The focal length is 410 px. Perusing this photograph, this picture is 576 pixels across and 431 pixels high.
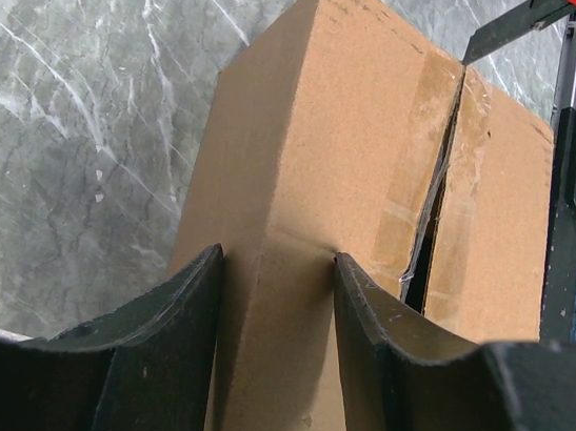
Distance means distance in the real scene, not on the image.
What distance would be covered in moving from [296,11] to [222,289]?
0.354 feet

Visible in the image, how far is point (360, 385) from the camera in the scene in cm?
8.7

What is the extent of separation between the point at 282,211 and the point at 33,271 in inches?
4.91

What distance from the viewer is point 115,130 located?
0.671 ft

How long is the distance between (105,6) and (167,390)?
7.79 inches

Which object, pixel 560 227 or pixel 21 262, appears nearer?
pixel 21 262

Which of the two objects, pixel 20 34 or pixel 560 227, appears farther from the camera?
pixel 560 227

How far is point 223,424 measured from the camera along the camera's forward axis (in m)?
0.117

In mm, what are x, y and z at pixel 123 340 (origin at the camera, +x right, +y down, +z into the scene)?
(-28, 22, 72)

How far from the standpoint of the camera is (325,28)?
5.68 inches

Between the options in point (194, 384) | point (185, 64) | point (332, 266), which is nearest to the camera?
point (194, 384)

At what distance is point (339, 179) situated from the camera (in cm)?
14.5

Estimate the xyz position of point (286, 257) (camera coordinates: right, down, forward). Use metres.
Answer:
(0.000, 0.013, 0.132)

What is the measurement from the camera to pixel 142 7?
216 mm

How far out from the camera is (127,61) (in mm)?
210

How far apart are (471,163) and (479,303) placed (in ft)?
0.204

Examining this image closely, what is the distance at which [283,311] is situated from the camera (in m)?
0.130

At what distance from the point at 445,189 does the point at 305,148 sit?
71 millimetres

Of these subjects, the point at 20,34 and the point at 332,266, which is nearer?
the point at 332,266

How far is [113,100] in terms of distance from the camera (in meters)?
0.205

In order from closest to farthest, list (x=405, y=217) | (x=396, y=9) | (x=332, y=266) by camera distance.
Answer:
(x=332, y=266) < (x=405, y=217) < (x=396, y=9)

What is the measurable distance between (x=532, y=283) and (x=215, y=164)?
16.3cm

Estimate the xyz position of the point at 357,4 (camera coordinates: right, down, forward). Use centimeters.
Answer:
(2.6, -7.9, 15.2)
